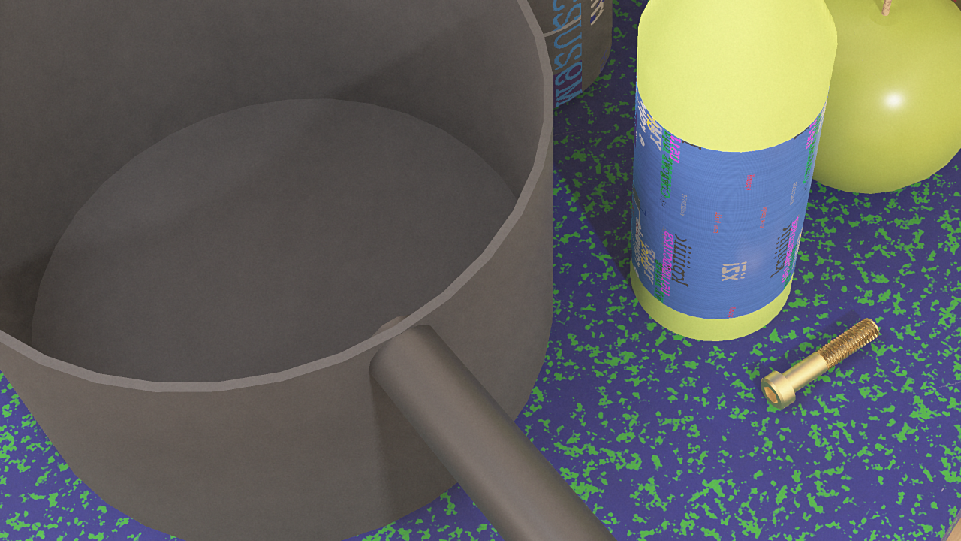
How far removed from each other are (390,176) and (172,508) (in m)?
0.162

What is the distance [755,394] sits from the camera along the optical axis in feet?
1.790

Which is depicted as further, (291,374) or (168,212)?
(168,212)

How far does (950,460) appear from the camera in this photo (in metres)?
0.527

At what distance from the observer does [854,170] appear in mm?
550

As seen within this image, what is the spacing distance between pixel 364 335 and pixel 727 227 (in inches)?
5.57

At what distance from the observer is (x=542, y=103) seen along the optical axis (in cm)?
49.4

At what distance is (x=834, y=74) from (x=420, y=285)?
16.4 cm

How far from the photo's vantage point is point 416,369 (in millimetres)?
424

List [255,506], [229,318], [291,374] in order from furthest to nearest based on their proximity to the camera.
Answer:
[229,318] > [255,506] > [291,374]

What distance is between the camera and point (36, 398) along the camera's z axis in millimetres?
471

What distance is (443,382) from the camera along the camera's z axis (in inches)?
16.51

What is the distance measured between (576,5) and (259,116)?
13.7 centimetres

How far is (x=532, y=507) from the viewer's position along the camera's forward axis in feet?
1.274

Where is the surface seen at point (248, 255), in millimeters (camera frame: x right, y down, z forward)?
(-87, -5, 586)

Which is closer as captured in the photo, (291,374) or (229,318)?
(291,374)

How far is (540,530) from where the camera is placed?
38.5cm

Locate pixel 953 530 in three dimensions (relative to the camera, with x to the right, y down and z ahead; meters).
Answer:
(0.366, 0.201, 1.215)

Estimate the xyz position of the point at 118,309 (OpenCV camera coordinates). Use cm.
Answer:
(-13.3, 1.4, 57.6)

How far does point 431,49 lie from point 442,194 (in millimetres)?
56

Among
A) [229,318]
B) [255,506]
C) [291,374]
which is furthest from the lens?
[229,318]

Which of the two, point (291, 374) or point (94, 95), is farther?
point (94, 95)

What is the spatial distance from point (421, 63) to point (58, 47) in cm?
13.1
